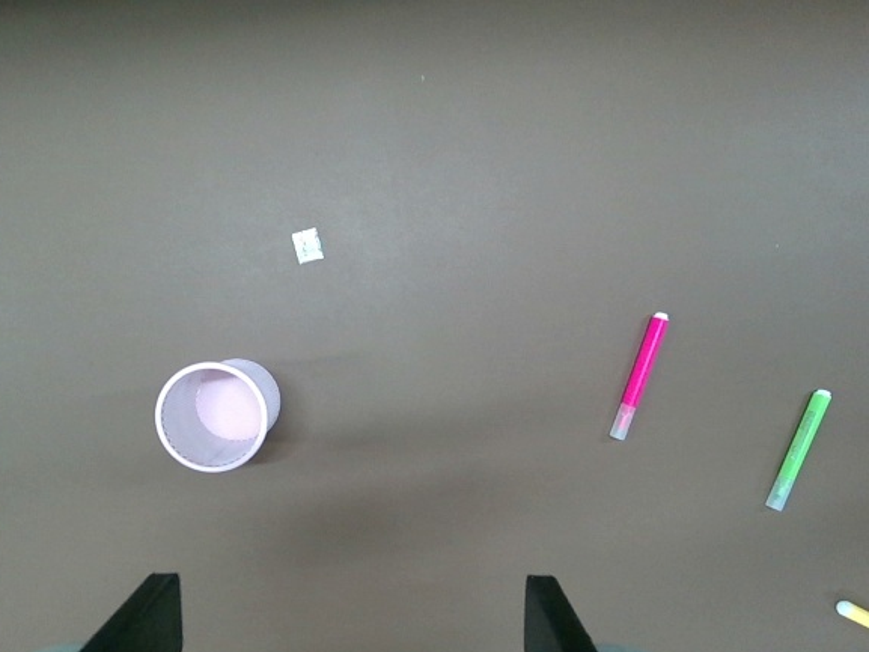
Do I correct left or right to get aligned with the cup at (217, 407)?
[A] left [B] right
A
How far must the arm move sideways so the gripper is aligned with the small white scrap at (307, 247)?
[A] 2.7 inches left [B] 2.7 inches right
A
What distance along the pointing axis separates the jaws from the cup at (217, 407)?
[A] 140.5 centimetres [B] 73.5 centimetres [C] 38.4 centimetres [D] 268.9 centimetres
C
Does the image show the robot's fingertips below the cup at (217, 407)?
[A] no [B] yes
B
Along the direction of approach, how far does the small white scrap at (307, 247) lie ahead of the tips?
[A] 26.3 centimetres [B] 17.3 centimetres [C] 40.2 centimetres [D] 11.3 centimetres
C
